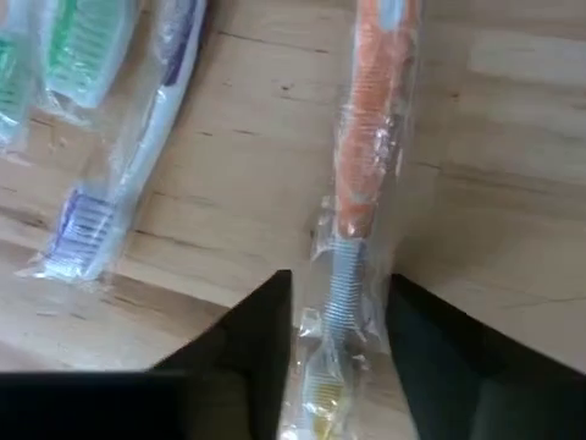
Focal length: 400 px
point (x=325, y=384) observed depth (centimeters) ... 10.9
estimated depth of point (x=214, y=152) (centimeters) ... 11.1
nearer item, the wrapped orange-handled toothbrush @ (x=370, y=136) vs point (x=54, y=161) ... wrapped orange-handled toothbrush @ (x=370, y=136)
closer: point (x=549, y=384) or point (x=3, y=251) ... point (x=549, y=384)
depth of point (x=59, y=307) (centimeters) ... 14.5
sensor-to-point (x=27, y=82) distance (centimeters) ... 12.2
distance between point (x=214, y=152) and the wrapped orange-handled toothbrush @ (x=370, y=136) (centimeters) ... 4.5
